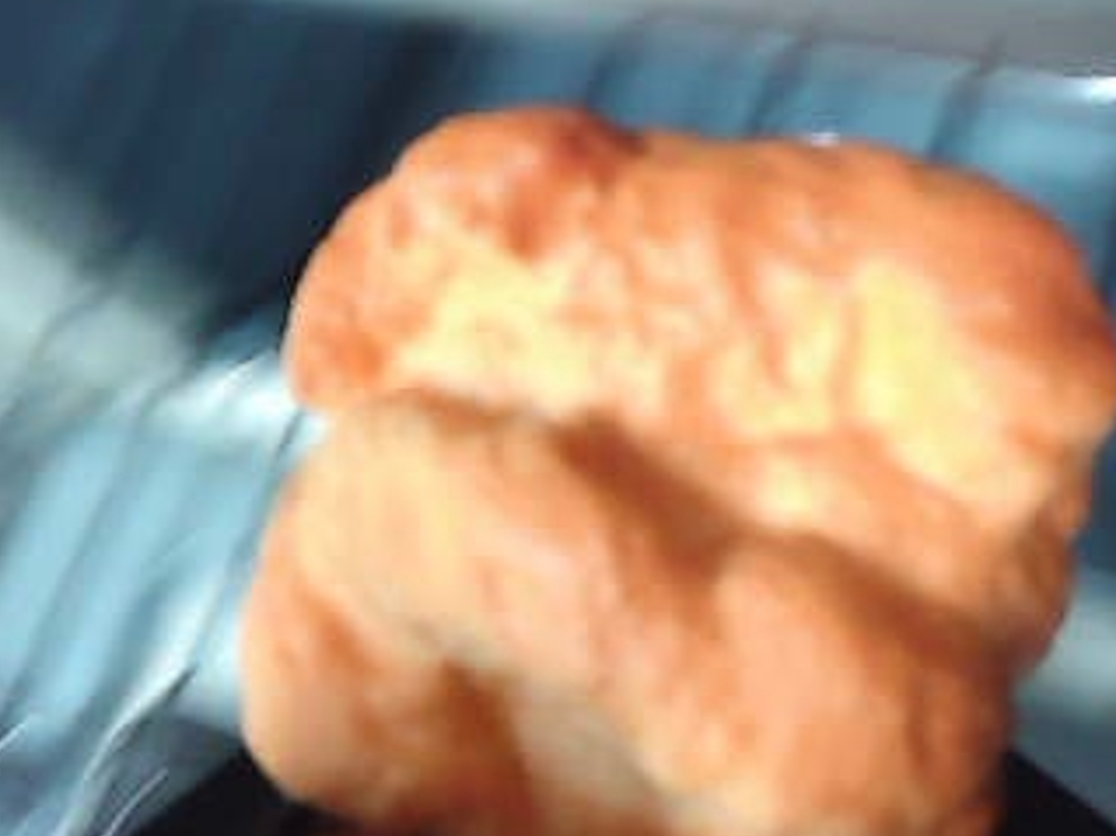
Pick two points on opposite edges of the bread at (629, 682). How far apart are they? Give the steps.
Real span ≈ 4.3 cm
Edges: (243, 621), (1009, 744)
Apparent span = √((1009 − 243)² + (744 − 621)²) = 776 px
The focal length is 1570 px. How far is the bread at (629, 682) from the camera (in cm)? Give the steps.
Depth = focal length × real span ÷ apparent span = 1570 × 4.3 ÷ 776 = 8.7 cm
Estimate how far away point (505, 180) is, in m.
0.090
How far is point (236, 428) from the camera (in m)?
0.241
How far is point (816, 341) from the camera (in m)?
0.088
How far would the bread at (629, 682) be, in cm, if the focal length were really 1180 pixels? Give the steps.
Depth = focal length × real span ÷ apparent span = 1180 × 4.3 ÷ 776 = 6.5 cm
